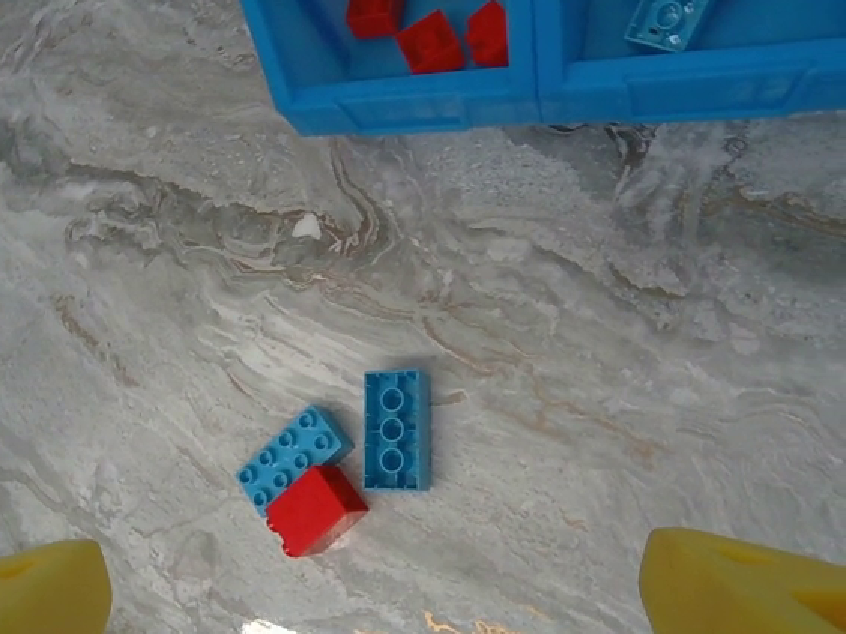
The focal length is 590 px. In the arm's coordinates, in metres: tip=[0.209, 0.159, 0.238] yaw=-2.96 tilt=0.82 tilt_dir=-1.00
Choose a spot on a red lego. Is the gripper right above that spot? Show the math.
Red lego: pixel (320, 505)
Spot straight below the gripper: (545, 532)
Gap right in the picture ≈ -0.108 m
Gap up in the picture ≈ 0.015 m
Picture right, in the arm's axes = (cos(yaw), sin(yaw)) = (cos(-2.96), sin(-2.96)) = (-0.984, -0.181)
Picture up, in the arm's axes = (-sin(yaw), cos(yaw)) = (0.181, -0.984)
Move = gap right × picture right + gap up × picture up = -0.108 × (-0.984, -0.181) + 0.015 × (0.181, -0.984) = (0.109, 0.005) m
Target = tip + move = (0.209, 0.159) + (0.109, 0.005) = (0.318, 0.164) m
Distance to move = √(0.109² + 0.005²) = 0.109 m
Lined up (within 0.02 m)? 0.109 ≥ 0.02, so no
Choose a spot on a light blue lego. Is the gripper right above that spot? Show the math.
Light blue lego: pixel (397, 395)
Spot straight below the gripper: (545, 532)
Gap right in the picture ≈ -0.069 m
Gap up in the picture ≈ 0.073 m
Picture right, in the arm's axes = (cos(yaw), sin(yaw)) = (cos(-2.96), sin(-2.96)) = (-0.984, -0.181)
Picture up, in the arm's axes = (-sin(yaw), cos(yaw)) = (0.181, -0.984)
Move = gap right × picture right + gap up × picture up = -0.069 × (-0.984, -0.181) + 0.073 × (0.181, -0.984) = (0.081, -0.059) m
Target = tip + move = (0.209, 0.159) + (0.081, -0.059) = (0.290, 0.100) m
Distance to move = √(0.081² + (-0.059)²) = 0.100 m
Lined up (within 0.02 m)? 0.100 ≥ 0.02, so no
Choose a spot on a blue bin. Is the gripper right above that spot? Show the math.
Blue bin: pixel (767, 53)
Spot straight below the gripper: (545, 532)
Gap right in the picture ≈ 0.121 m
Gap up in the picture ≈ 0.195 m
Picture right, in the arm's axes = (cos(yaw), sin(yaw)) = (cos(-2.96), sin(-2.96)) = (-0.984, -0.181)
Picture up, in the arm's axes = (-sin(yaw), cos(yaw)) = (0.181, -0.984)
Move = gap right × picture right + gap up × picture up = 0.121 × (-0.984, -0.181) + 0.195 × (0.181, -0.984) = (-0.084, -0.214) m
Target = tip + move = (0.209, 0.159) + (-0.084, -0.214) = (0.125, -0.055) m
Distance to move = √((-0.084)² + (-0.214)²) = 0.230 m
Lined up (within 0.02 m)? 0.230 ≥ 0.02, so no
